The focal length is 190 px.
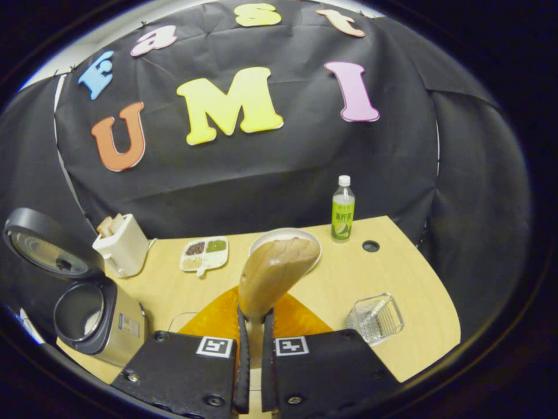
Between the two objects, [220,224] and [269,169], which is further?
[220,224]

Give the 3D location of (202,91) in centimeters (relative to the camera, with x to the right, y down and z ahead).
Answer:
(-26.5, -51.1, 52.8)

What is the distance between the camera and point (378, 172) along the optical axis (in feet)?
2.332

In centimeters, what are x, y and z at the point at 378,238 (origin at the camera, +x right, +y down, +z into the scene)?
(32.4, 10.3, 53.7)

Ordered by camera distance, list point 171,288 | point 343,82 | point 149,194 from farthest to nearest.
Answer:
point 149,194
point 343,82
point 171,288

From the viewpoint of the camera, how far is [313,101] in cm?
57.8

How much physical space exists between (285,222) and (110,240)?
26.39 inches

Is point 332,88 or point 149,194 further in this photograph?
point 149,194

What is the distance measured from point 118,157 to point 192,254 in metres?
0.592

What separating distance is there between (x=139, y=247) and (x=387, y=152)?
1077 mm

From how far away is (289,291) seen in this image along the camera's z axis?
41.7 centimetres

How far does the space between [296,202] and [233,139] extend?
1.197 feet

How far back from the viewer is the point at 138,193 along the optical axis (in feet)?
2.123

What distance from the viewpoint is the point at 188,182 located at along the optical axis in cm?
66.8

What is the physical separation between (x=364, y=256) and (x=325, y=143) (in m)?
0.464

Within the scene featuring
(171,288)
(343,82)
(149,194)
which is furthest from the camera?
(149,194)

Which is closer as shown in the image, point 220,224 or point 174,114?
point 174,114

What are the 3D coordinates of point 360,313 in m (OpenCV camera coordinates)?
(0.174, 0.233, 0.295)

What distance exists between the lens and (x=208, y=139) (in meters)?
0.615

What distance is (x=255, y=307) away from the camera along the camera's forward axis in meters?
0.090

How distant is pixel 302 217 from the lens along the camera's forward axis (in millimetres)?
780

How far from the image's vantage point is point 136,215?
2.250 ft

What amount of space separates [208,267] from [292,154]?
524 millimetres
